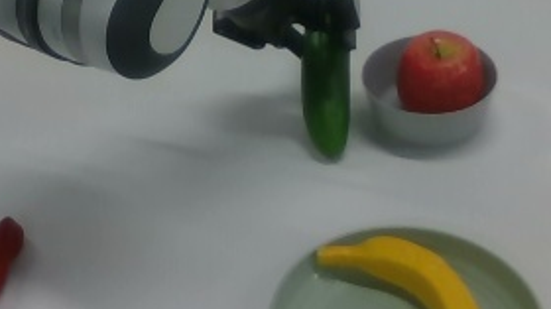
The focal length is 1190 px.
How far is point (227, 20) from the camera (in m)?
1.078
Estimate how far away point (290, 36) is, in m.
1.110
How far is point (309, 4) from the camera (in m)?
1.026
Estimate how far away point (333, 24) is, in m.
1.059
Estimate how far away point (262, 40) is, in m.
1.105
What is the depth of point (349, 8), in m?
1.025
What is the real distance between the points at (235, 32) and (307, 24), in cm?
7.0
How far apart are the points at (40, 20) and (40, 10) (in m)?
0.008
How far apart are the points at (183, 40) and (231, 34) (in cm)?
21.3
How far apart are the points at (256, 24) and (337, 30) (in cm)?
9.8
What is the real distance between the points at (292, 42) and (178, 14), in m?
0.272
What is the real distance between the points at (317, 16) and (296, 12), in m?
0.034
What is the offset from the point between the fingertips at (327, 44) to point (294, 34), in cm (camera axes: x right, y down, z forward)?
-3.2, -0.9, -0.2
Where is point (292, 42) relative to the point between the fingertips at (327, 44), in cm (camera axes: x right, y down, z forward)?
-3.5, -0.2, -0.9
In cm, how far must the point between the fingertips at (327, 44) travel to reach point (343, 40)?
3.7
